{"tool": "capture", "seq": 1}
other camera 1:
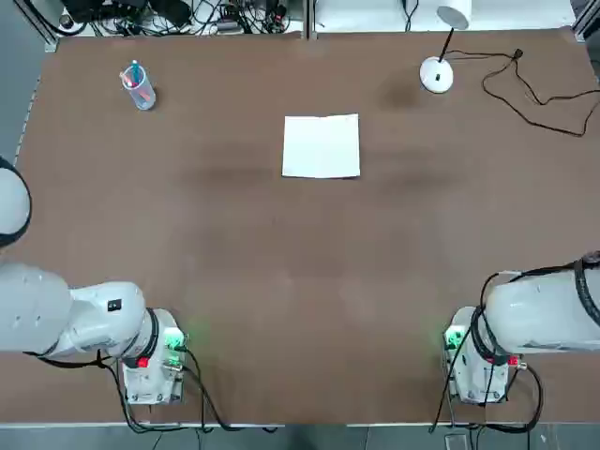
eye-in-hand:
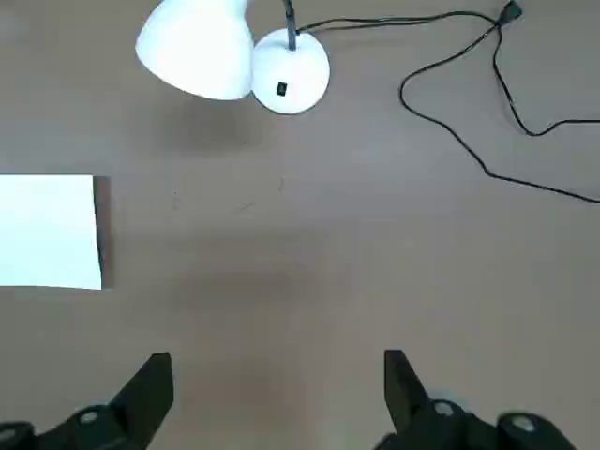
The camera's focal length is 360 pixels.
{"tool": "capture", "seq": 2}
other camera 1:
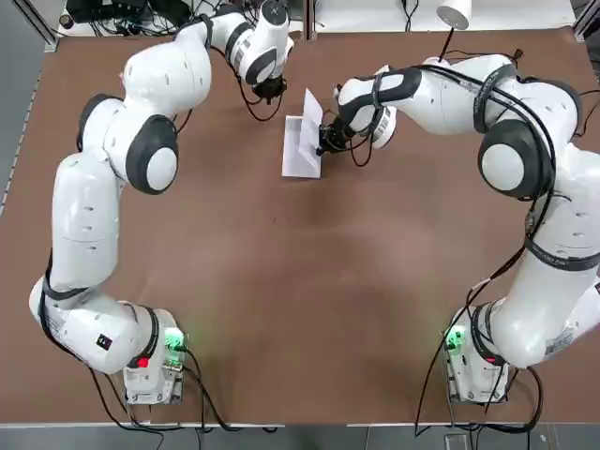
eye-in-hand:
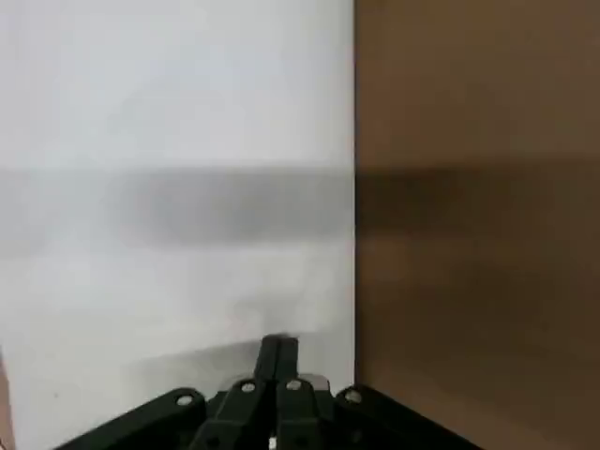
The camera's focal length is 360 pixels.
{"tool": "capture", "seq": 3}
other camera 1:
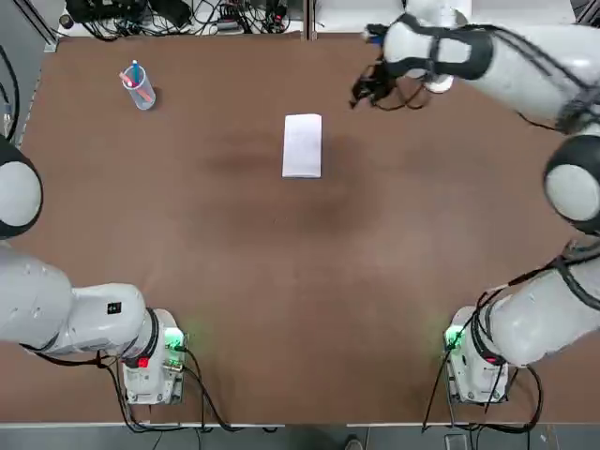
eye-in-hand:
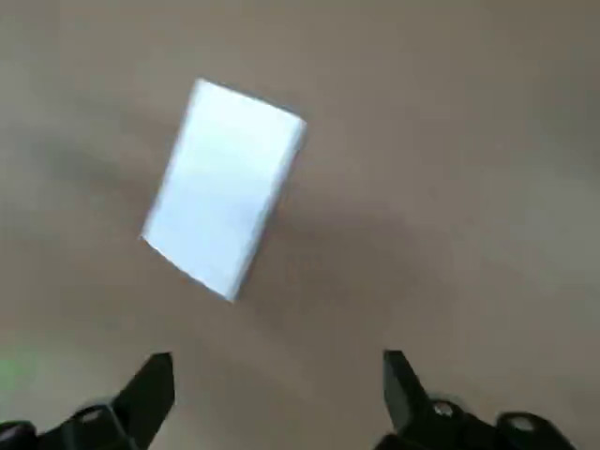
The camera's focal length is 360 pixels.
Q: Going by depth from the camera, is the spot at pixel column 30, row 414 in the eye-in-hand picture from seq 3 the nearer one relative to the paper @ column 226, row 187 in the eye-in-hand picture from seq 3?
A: No
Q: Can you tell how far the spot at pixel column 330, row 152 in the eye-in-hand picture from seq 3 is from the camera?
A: Close to 14.6 inches.
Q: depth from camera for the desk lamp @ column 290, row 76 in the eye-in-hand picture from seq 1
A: The camera is 24.1 inches from the desk lamp @ column 290, row 76 in the eye-in-hand picture from seq 1.
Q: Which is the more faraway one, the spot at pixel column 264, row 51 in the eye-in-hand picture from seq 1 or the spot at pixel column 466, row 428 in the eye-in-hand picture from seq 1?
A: The spot at pixel column 264, row 51 in the eye-in-hand picture from seq 1 is further away.
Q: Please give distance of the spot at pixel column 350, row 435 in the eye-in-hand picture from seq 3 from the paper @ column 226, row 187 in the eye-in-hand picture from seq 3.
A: About 11.6 inches, straight-line.
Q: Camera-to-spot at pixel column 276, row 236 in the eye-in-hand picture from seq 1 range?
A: Looks like 25.9 inches.
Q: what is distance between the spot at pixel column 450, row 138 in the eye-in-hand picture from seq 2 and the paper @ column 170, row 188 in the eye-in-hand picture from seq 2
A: Approximately 4.3 inches.
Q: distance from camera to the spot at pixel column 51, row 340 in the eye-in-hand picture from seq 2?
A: Its depth is about 5.5 inches.
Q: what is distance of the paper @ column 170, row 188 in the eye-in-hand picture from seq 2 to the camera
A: It's 5.7 inches away.
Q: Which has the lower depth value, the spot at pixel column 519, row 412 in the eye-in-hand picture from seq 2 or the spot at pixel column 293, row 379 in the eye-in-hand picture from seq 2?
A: The closer one is the spot at pixel column 293, row 379 in the eye-in-hand picture from seq 2.
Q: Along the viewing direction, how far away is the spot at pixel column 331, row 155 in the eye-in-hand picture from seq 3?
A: It's roughly 14.6 inches from the lens.
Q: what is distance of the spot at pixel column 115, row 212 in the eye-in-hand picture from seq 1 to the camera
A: 26.3 inches from the camera.
